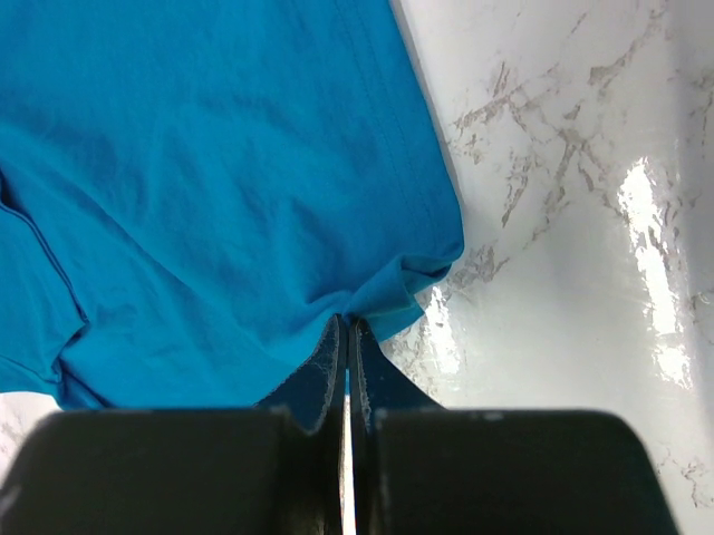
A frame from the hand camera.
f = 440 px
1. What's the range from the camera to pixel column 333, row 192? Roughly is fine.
7 inches
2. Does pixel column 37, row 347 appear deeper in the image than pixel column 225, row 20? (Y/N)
Y
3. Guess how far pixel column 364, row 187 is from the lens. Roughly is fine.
7 inches
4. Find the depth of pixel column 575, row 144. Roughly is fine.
5 inches
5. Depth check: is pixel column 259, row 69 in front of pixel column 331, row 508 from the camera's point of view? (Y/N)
N
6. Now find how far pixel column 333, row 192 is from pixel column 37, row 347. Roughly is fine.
11 inches
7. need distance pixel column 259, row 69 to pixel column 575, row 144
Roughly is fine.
5 inches
